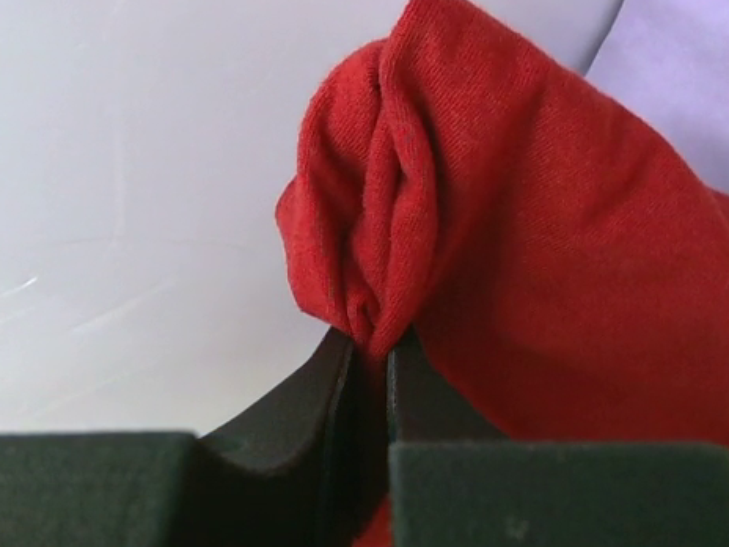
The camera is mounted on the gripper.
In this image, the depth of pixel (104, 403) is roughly 28.3 cm.
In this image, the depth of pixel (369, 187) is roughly 11.7 cm.
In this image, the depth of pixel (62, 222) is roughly 20.3 cm.
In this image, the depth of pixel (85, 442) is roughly 3.5 cm.
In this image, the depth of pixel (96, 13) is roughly 15.9 cm.
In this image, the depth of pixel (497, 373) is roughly 14.5 cm.
